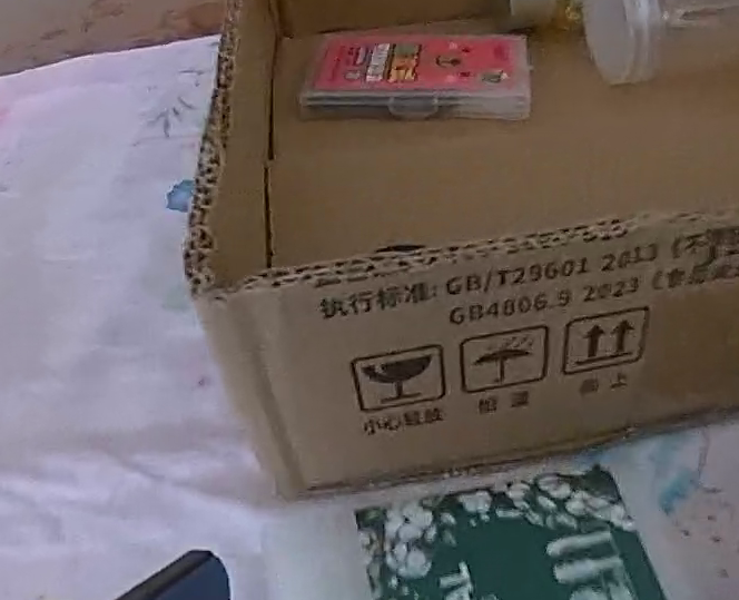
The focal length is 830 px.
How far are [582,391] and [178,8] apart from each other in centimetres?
35.6

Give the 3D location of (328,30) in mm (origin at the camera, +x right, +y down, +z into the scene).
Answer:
(-21, -125, 374)

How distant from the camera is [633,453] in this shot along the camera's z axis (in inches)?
8.33

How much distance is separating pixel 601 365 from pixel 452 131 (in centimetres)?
13.8

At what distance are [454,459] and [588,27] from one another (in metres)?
0.200

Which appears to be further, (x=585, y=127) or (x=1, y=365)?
(x=585, y=127)

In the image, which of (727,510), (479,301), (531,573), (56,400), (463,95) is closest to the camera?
(531,573)

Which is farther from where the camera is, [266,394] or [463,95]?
[463,95]

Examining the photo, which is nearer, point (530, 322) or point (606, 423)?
point (530, 322)

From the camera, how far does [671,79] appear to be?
1.045 ft

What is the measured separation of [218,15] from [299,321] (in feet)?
1.055

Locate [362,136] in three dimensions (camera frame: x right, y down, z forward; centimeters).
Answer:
(-0.3, -6.0, 30.3)

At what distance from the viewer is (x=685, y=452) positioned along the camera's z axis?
0.210 metres

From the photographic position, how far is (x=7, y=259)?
29.4 cm

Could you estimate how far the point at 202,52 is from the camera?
0.390 metres

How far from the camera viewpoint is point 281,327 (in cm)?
16.6

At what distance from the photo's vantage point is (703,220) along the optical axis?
16.2 centimetres

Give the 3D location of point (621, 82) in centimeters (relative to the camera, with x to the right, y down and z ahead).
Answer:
(9.8, -8.8, 31.2)

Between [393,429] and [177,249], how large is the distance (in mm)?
130

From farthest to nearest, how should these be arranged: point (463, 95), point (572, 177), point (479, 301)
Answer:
point (463, 95)
point (572, 177)
point (479, 301)

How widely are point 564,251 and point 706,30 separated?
0.619 feet

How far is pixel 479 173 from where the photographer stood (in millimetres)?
282

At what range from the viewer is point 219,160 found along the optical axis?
0.636 ft
